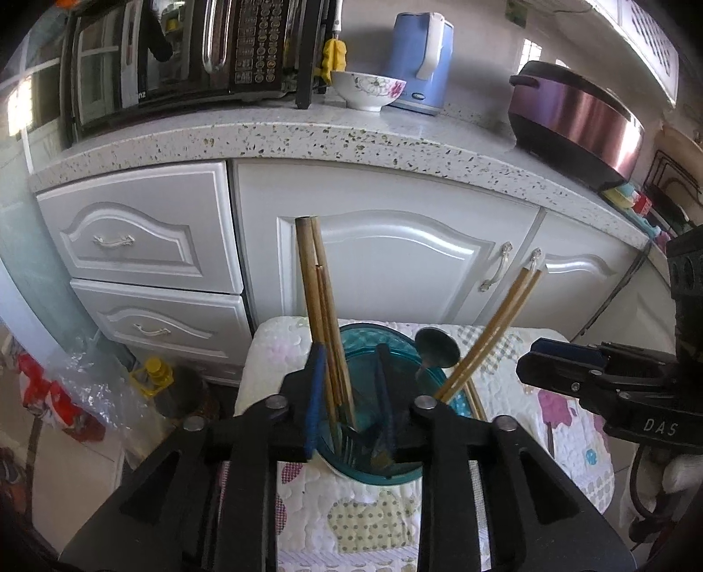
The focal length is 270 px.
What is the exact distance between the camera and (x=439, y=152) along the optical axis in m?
0.258

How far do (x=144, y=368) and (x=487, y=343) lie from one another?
61.5 centimetres

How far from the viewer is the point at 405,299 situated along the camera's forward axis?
17.82 inches

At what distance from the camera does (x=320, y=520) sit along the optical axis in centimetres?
19.5

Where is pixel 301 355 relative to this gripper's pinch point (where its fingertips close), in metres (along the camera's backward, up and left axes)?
(-0.207, -0.052, 0.059)

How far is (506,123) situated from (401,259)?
2.076 feet

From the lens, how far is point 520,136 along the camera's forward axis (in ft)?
1.501

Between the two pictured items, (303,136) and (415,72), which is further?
(415,72)

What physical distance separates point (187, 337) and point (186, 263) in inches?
7.69

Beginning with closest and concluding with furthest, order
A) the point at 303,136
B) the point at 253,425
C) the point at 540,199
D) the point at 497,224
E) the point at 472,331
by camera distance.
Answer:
the point at 253,425, the point at 303,136, the point at 540,199, the point at 497,224, the point at 472,331

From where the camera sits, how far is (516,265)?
403 mm

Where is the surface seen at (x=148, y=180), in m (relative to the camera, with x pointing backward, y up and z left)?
(-0.255, 0.136, 0.253)

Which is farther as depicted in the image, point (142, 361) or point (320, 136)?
point (142, 361)

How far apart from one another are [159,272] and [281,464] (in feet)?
1.129

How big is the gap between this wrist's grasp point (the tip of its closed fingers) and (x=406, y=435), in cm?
6.6

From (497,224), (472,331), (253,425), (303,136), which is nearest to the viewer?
(253,425)

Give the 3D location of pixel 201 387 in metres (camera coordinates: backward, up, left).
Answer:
(-0.572, -0.248, 0.365)

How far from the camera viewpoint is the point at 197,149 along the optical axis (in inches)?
9.55

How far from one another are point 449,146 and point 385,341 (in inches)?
8.50

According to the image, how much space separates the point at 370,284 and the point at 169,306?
351 millimetres

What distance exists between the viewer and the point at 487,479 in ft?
0.182

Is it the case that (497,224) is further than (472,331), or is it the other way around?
(472,331)

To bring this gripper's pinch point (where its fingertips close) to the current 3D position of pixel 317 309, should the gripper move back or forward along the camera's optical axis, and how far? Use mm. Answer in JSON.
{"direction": "forward", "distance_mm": 36}

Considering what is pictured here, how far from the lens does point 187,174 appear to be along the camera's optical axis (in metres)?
0.259

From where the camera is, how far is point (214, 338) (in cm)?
47.1

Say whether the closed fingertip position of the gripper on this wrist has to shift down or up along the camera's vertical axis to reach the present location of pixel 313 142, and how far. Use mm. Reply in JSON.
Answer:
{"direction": "up", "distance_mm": 185}

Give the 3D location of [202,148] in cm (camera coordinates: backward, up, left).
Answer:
(-24.3, 15.6, 16.2)
